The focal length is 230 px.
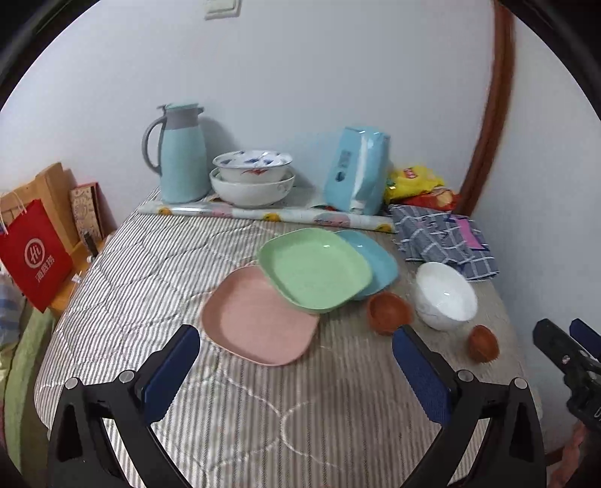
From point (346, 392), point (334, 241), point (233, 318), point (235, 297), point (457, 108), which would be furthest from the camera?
point (457, 108)

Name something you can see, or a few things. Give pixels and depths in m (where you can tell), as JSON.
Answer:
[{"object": "white bowl", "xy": [445, 297], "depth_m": 0.340}, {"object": "striped table", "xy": [150, 270], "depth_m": 0.346}, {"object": "rolled mat", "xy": [263, 216], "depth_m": 0.468}, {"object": "teal jug", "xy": [180, 154], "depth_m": 0.427}, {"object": "green plate", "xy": [314, 270], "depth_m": 0.342}, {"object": "red bag", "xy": [34, 255]}]

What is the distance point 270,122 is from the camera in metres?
0.511

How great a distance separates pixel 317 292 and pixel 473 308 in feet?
0.846

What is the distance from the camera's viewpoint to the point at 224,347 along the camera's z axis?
0.253 meters

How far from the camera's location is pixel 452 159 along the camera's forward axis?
0.561 meters

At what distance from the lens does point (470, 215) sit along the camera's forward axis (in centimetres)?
62.5

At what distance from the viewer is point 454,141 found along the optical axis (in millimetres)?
519

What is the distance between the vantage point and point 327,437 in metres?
0.199

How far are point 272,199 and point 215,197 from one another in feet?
0.556

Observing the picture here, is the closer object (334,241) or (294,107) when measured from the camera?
(334,241)

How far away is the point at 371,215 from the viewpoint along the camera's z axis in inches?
20.51

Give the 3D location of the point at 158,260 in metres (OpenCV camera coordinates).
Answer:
(-0.253, -0.002, 0.368)

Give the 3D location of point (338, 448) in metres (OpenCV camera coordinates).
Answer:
(0.046, 0.206, 0.189)

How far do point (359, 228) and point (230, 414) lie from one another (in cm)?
42.6

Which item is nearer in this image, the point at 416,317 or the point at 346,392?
the point at 346,392

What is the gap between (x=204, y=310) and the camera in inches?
10.90

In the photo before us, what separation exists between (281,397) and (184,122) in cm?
54.0
